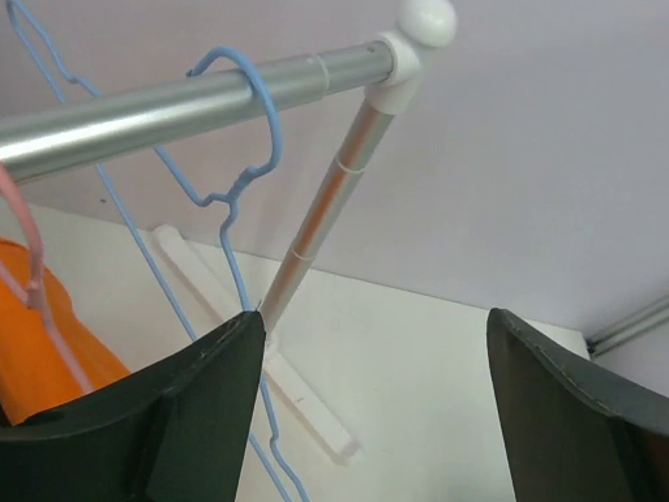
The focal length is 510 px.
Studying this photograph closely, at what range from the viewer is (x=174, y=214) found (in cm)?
64.8

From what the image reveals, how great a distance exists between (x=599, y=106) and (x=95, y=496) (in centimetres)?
55.4

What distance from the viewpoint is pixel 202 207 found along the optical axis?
0.639 meters

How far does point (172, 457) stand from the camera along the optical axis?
88mm

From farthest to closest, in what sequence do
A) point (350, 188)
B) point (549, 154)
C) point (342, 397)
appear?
point (342, 397) → point (549, 154) → point (350, 188)

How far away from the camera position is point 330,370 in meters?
0.666

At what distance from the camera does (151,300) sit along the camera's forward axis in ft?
2.050

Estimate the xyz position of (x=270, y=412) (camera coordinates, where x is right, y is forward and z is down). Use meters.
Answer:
(-0.074, 0.601, 0.190)

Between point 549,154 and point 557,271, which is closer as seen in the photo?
point 549,154

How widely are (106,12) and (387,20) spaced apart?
0.770ft

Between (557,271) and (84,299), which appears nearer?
(84,299)

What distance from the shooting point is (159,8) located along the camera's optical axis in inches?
16.99

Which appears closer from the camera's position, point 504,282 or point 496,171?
point 496,171

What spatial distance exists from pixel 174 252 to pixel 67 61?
0.249 m

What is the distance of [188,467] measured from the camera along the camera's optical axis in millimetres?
95

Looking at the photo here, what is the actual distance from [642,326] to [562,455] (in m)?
0.908

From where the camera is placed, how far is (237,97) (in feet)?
0.627

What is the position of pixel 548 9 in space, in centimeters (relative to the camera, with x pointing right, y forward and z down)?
(18.0, 41.8, -20.4)

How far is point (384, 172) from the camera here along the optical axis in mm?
582

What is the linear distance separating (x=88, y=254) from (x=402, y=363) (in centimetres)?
42.8

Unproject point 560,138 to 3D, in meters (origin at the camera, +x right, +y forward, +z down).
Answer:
(0.243, 0.532, -0.121)

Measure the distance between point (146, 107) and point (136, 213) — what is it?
509 millimetres

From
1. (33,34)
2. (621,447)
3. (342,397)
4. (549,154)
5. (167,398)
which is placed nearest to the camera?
(621,447)
